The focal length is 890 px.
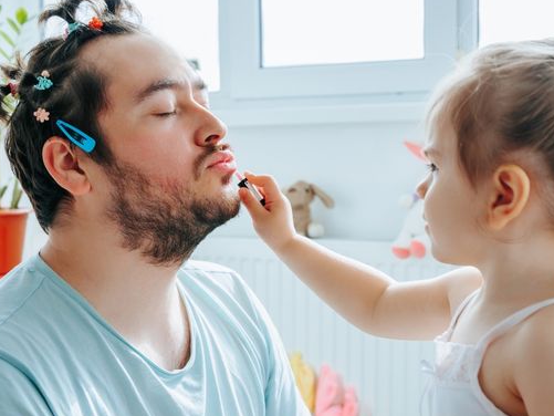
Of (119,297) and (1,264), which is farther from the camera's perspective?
(1,264)

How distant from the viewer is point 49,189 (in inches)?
43.9

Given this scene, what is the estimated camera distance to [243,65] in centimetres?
254

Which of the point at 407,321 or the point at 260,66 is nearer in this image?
the point at 407,321

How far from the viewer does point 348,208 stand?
2362 millimetres

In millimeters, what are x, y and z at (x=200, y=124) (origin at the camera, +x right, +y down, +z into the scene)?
(-96, -105, 1120)

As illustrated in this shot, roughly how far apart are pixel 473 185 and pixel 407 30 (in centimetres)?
151

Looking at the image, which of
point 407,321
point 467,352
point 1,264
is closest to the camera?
point 467,352

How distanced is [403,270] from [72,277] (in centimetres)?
126

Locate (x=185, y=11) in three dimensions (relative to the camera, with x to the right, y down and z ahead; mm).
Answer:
(-273, -583, 2654)

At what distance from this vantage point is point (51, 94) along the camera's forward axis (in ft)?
3.65

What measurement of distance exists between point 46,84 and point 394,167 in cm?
133

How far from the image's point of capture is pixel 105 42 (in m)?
1.14

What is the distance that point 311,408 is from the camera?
2.24 m

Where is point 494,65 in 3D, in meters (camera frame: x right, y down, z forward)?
(0.23, -0.15, 0.93)

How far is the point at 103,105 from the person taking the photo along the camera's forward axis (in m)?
1.10

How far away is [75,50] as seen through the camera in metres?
1.13

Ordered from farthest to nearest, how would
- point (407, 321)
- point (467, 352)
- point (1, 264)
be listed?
1. point (1, 264)
2. point (407, 321)
3. point (467, 352)

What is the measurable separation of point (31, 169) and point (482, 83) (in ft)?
1.88

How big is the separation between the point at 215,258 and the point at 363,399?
55 centimetres

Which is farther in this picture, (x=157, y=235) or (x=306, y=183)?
(x=306, y=183)

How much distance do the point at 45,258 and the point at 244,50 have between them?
1.59 meters

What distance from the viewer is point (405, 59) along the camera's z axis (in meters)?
2.36
